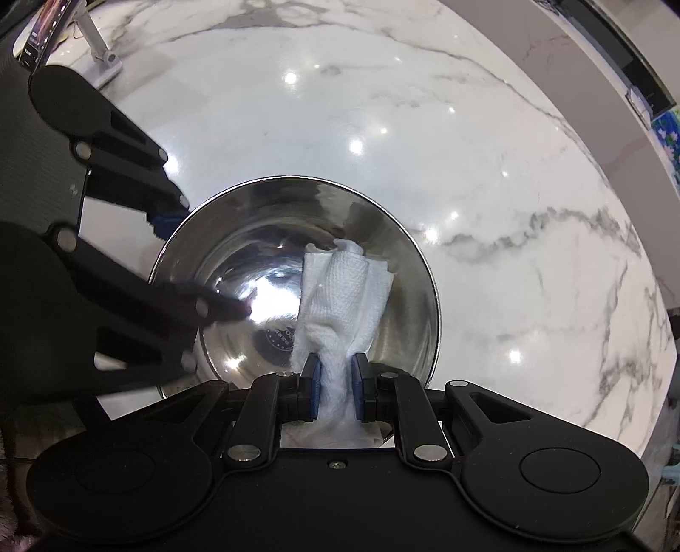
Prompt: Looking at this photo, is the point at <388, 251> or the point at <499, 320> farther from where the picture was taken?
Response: The point at <499, 320>

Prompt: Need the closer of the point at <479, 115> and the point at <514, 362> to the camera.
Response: The point at <514, 362>

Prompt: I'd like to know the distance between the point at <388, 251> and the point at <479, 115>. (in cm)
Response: 35.0 cm

